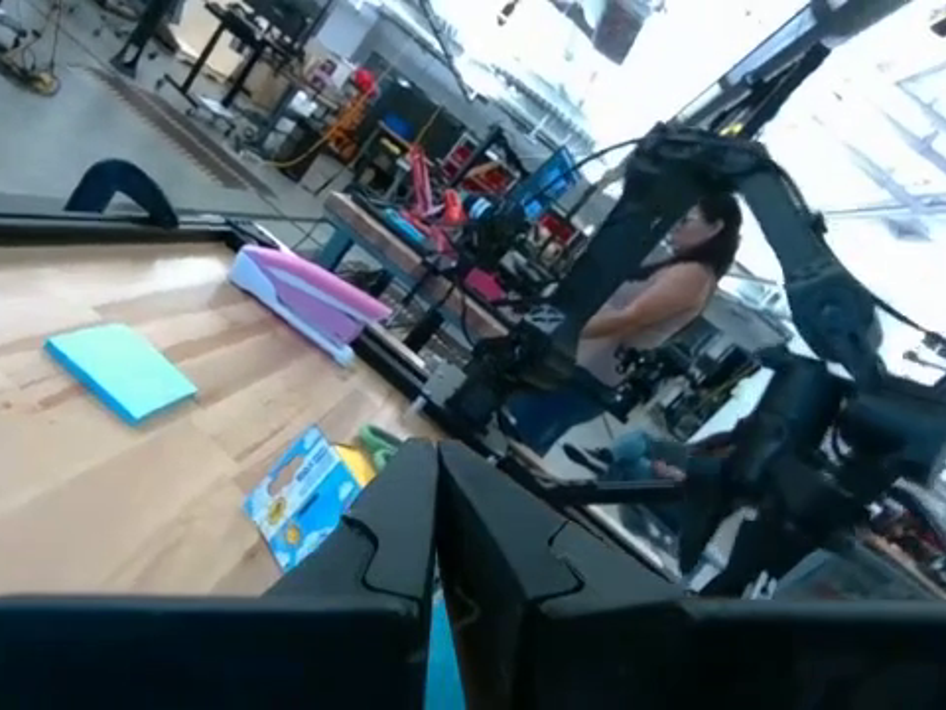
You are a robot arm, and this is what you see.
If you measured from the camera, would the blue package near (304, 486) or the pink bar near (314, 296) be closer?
The blue package.
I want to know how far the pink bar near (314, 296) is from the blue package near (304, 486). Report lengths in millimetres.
361 mm.
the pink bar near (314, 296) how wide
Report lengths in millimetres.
75 mm.
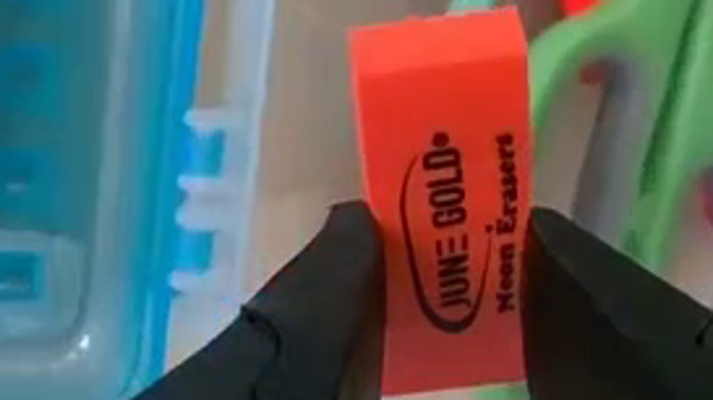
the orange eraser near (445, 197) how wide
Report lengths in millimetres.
18 mm.
